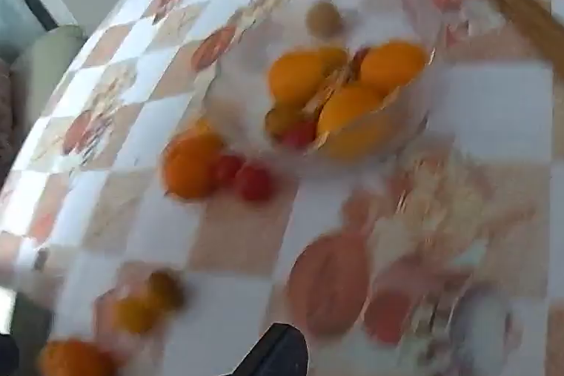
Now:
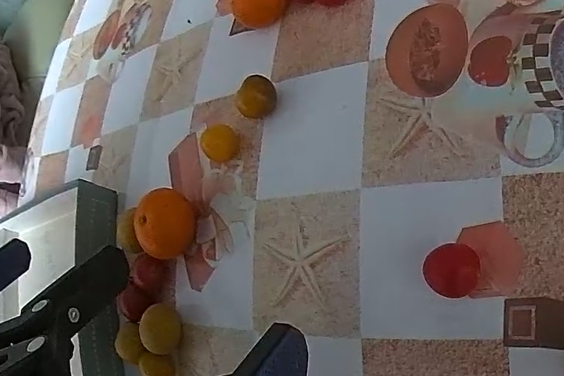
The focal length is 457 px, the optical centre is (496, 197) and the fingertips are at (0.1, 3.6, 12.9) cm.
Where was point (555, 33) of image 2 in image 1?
[459, 299]
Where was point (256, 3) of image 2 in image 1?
[185, 176]
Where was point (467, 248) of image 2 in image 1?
out of view
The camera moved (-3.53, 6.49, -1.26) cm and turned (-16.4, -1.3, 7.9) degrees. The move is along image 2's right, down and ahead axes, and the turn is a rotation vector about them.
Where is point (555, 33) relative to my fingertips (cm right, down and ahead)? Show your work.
In image 1: (459, 299)
Lens distortion: too large to triangulate
Estimated depth ≈ 20.1 cm
Right of the camera ≈ 2.7 cm
Down from the camera ≈ -7.6 cm
From the fingertips = (right, down, depth) - fingertips = (2.7, -7.6, 20.1) - (0.1, 3.6, 12.9) = (2.6, -11.2, 7.2) cm
Would closing now pinch that exact spot? no
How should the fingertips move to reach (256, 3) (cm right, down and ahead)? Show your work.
In image 1: (185, 176)
Lens distortion: too large to triangulate
Estimated depth ≈ 21.6 cm
Right of the camera ≈ -13.6 cm
Down from the camera ≈ -11.0 cm
From the fingertips = (right, down, depth) - fingertips = (-13.6, -11.0, 21.6) - (0.1, 3.6, 12.9) = (-13.7, -14.6, 8.7) cm
Would closing now pinch that exact spot? no
